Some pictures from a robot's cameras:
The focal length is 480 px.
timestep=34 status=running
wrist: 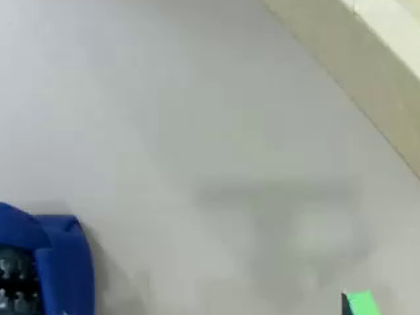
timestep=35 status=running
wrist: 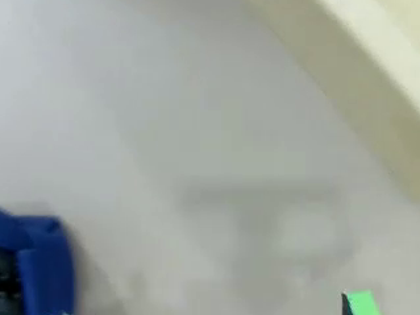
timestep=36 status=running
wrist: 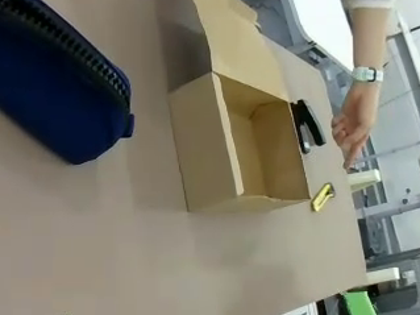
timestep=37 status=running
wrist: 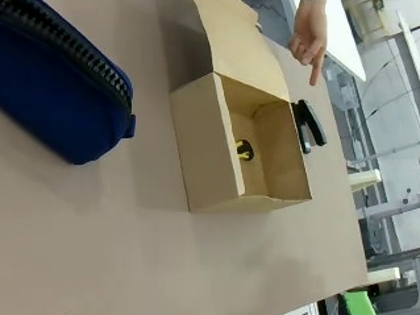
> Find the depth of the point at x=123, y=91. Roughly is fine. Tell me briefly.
Around 48 cm.
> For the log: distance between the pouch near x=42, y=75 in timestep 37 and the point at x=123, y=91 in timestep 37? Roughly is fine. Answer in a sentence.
That's roughly 8 cm.
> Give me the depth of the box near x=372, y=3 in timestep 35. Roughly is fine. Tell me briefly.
About 17 cm.
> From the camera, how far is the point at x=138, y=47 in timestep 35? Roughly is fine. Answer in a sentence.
Its depth is about 27 cm.
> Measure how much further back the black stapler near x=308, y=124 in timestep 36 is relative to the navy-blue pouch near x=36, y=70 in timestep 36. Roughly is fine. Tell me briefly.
62 cm behind.
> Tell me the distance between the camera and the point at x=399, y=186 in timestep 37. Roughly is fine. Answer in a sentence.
The camera is 397 cm from the point at x=399, y=186 in timestep 37.
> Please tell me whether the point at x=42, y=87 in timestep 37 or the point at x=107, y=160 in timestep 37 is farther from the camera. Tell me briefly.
The point at x=107, y=160 in timestep 37, by depth.
